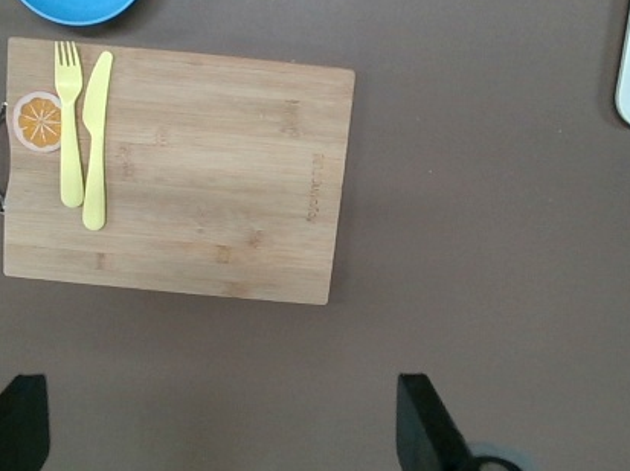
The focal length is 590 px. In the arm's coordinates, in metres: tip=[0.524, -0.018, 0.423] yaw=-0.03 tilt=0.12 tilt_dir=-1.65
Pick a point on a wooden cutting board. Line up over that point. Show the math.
Wooden cutting board: at (228, 148)
Going straight down, the gripper lands at: (253, 140)
Gap right in the picture ≈ -0.025 m
Gap up in the picture ≈ -0.007 m
Picture right, in the arm's axes = (cos(yaw), sin(yaw)) = (cos(-0.03), sin(-0.03)) = (1.000, -0.030)
Picture up, in the arm's axes = (-sin(yaw), cos(yaw)) = (0.030, 1.000)
Move = gap right × picture right + gap up × picture up = -0.025 × (1.000, -0.030) + (-0.007) × (0.030, 1.000) = (-0.025, -0.006) m
New position = tip + move = (0.524, -0.018) + (-0.025, -0.006) = (0.499, -0.024) m
Length of the move = √((-0.025)² + (-0.006)²) = 0.026 m
Lined up before the move (within 0.02 m)? 0.026 ≥ 0.02, so no
